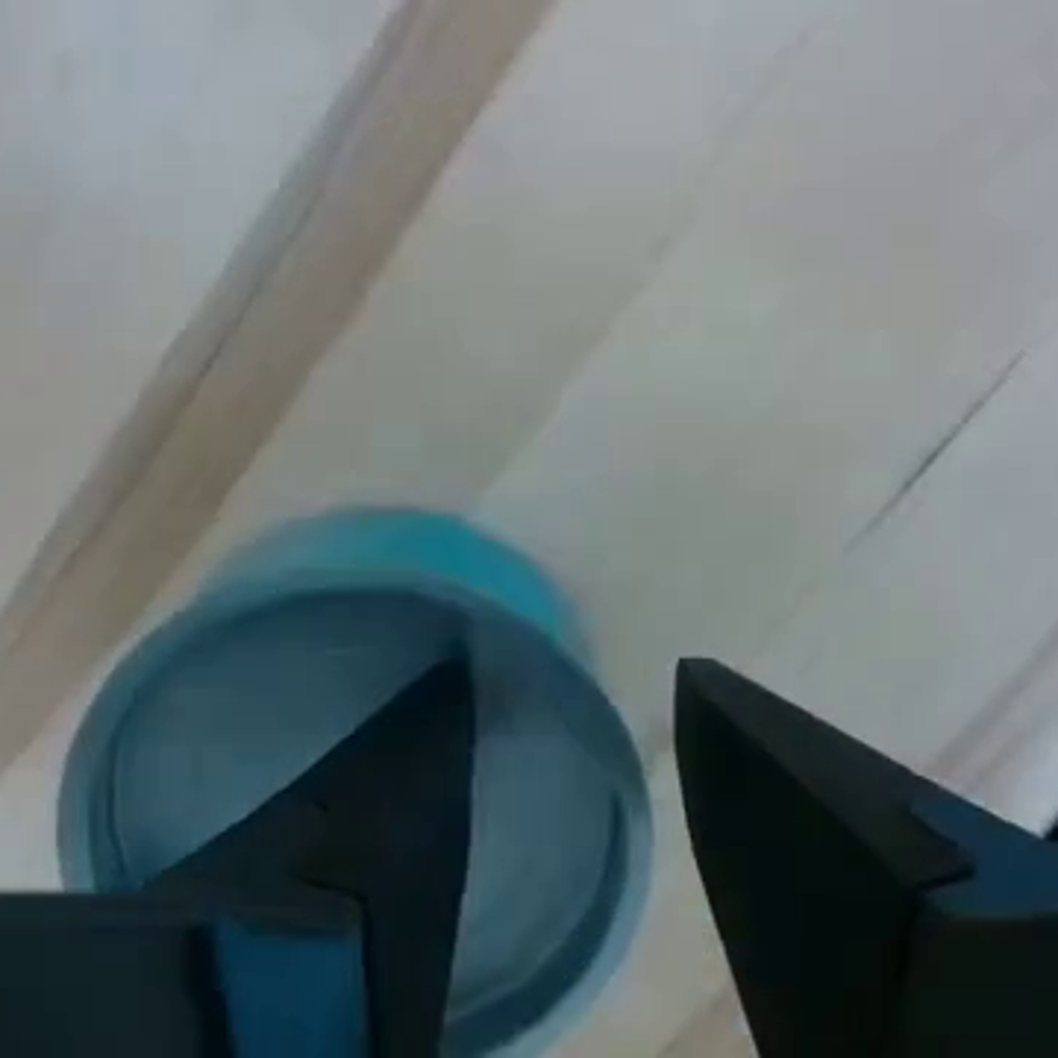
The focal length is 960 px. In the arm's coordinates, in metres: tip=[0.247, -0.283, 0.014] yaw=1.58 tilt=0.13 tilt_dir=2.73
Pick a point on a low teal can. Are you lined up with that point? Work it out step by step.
Low teal can: at (233, 771)
Where the gripper would land: (558, 685)
Gap right in the image ≈ -0.041 m
Gap up in the image ≈ -0.014 m
Image right, in the arm's axes = (cos(yaw), sin(yaw)) = (cos(1.58), sin(1.58)) = (-0.009, 1.000)
Image up, in the arm's axes = (-sin(yaw), cos(yaw)) = (-1.000, -0.009)
Move = gap right · image right + gap up · image up = -0.041 · (-0.009, 1.000) + (-0.014) · (-1.000, -0.009) = (0.014, -0.041) m
Target = tip + move = (0.247, -0.283) + (0.014, -0.041) = (0.261, -0.324) m
Length of the move = √(0.014² + (-0.041)²) = 0.043 m
Lined up (within 0.02 m)? 0.043 ≥ 0.02, so no
